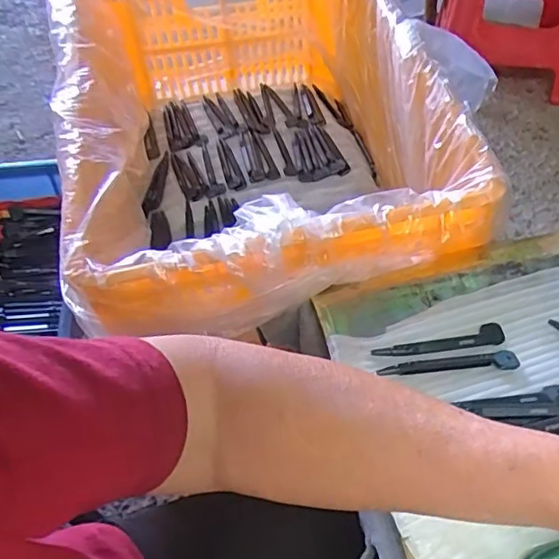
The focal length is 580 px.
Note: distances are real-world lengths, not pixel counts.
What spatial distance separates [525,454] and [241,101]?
66.7 centimetres

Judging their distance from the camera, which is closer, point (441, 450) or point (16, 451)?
point (16, 451)

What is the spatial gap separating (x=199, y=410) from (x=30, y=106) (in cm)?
128.2

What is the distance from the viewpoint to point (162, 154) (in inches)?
30.08

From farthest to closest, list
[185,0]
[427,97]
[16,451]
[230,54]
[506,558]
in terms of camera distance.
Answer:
[230,54] → [185,0] → [427,97] → [506,558] → [16,451]

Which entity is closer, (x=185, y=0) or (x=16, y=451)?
(x=16, y=451)

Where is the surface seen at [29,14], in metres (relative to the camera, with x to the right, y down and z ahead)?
(-0.617, -0.657, 1.531)

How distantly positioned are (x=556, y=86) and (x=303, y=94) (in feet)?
2.676

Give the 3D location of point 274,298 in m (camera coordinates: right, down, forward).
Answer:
(-0.003, 0.014, 0.443)

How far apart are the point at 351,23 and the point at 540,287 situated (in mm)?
433

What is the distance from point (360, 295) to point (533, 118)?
1.109 meters

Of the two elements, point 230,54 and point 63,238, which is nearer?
point 63,238

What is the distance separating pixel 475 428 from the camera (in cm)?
25.8

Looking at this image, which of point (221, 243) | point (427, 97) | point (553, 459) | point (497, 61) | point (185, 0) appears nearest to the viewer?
point (553, 459)

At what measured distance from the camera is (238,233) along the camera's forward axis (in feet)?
1.424

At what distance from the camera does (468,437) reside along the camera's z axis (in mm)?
254

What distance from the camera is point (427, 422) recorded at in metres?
0.262

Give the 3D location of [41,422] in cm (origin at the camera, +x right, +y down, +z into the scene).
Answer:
(-8.8, 5.3, 22.2)

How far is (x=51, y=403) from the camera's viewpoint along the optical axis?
0.745 feet

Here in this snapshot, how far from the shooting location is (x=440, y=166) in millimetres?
509

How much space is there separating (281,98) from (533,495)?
0.676 metres

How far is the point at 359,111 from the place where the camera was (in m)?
0.733

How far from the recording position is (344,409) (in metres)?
0.267
